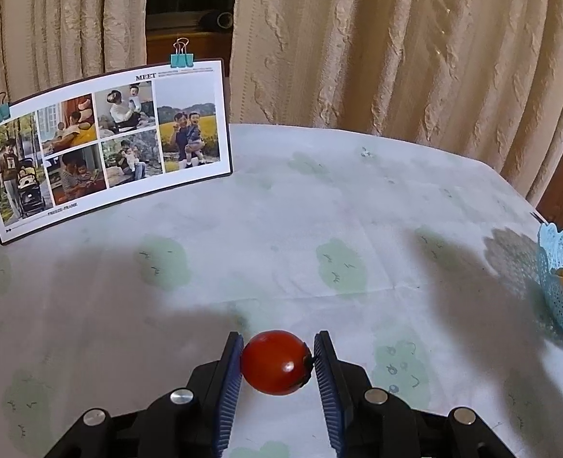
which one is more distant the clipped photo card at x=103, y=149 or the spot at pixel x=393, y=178 spot at pixel x=393, y=178
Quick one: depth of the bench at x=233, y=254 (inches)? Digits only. 9.7
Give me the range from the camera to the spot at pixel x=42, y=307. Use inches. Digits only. 6.9
